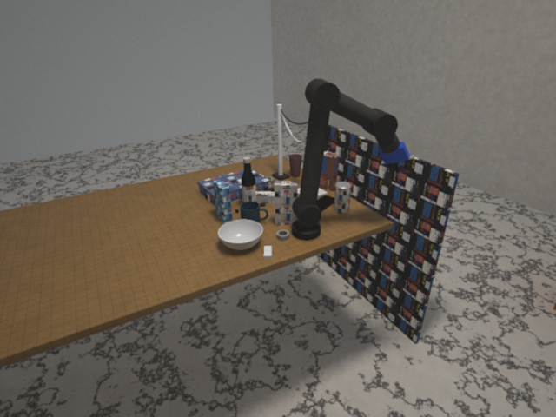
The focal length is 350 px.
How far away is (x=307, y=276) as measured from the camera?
8.162 ft

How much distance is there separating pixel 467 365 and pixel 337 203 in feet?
3.864

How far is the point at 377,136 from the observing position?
116.6 centimetres

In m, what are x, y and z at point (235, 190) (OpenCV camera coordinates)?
(-0.191, -0.081, 1.587)

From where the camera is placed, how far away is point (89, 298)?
105.8 cm

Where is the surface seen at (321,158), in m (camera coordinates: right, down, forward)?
(0.150, -0.171, 1.197)

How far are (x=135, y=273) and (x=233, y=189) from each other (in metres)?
0.585

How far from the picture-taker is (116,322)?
99.0 cm

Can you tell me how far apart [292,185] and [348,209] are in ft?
1.032

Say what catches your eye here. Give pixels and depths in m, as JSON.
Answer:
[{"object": "can", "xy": [342, 197], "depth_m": 1.449}, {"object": "box", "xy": [329, 171], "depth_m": 1.644}, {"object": "bottle", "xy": [248, 182], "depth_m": 1.462}]

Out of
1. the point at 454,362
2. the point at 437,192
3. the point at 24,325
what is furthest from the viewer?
the point at 454,362

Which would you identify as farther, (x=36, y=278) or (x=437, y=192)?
(x=437, y=192)

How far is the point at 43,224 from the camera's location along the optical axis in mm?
1456

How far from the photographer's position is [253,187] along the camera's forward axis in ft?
4.860

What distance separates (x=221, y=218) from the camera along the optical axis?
4.728 ft

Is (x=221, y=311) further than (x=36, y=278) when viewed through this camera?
Yes

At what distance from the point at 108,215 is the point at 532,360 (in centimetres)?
224.2

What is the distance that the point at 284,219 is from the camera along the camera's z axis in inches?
54.99
